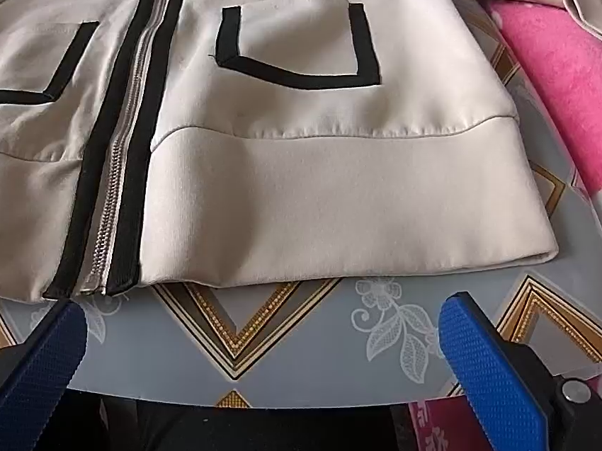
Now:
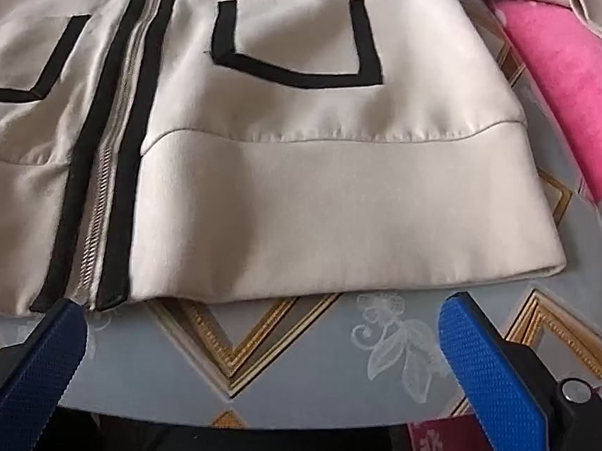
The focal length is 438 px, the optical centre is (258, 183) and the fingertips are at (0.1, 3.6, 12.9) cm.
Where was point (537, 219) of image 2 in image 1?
[530, 209]
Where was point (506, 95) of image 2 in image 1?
[499, 92]
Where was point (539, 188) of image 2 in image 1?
[531, 180]
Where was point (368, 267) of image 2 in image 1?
[366, 254]
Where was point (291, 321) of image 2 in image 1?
[293, 304]
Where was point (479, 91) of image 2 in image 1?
[473, 89]
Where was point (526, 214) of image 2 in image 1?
[519, 204]
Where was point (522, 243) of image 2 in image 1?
[515, 232]
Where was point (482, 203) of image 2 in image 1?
[476, 194]
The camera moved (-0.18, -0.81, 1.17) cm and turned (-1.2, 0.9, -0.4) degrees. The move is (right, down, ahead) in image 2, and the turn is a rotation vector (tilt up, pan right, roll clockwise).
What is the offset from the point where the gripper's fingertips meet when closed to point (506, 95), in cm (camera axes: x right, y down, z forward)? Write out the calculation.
Same point in image 1: (499, 92)
Lens distortion: too large to triangulate
Estimated depth ≈ 22.6 cm
Right of the camera ≈ 14.7 cm
Down from the camera ≈ -5.2 cm
Offset = (right, down, depth) − fingertips = (14.7, -5.2, 22.6) − (0.1, 3.6, 12.9) = (14.6, -8.8, 9.7) cm
Between the fingers? no
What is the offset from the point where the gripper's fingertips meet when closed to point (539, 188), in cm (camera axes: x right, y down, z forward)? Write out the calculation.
Same point in image 1: (531, 180)
Lens distortion: too large to triangulate
Estimated depth ≈ 19.4 cm
Right of the camera ≈ 14.6 cm
Down from the camera ≈ 0.3 cm
Offset = (right, down, depth) − fingertips = (14.6, 0.3, 19.4) − (0.1, 3.6, 12.9) = (14.5, -3.3, 6.5) cm
Between the fingers? no
